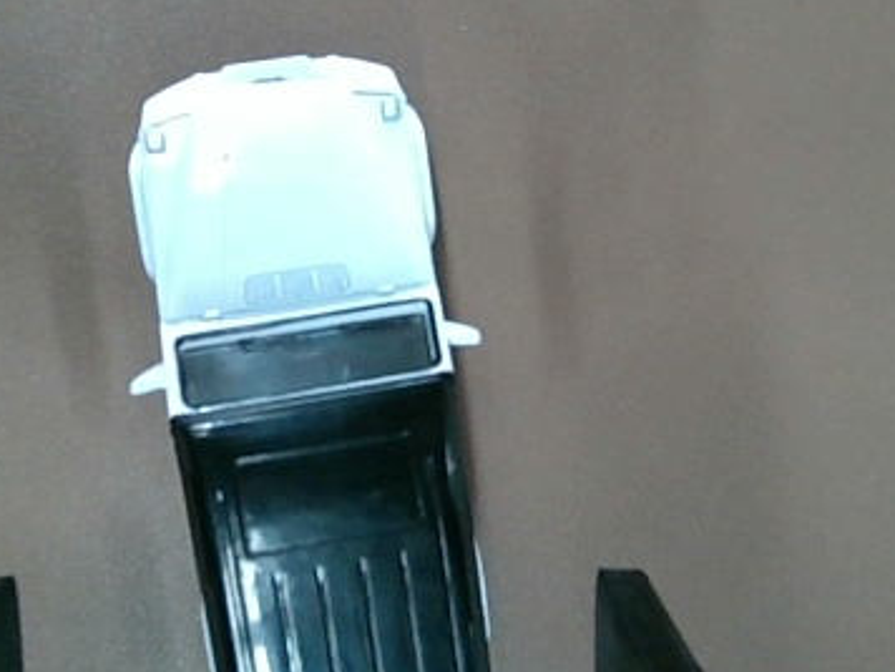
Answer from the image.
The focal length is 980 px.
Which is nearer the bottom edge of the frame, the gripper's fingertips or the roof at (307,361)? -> the gripper's fingertips
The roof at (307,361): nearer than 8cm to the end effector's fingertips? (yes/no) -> yes
